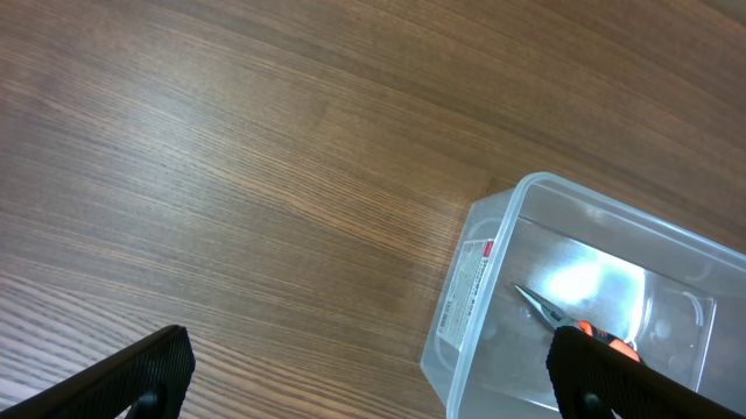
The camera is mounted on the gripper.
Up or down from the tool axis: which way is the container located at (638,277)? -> Down
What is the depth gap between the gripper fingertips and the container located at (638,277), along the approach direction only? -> 239 millimeters
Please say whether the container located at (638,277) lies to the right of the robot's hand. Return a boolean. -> True
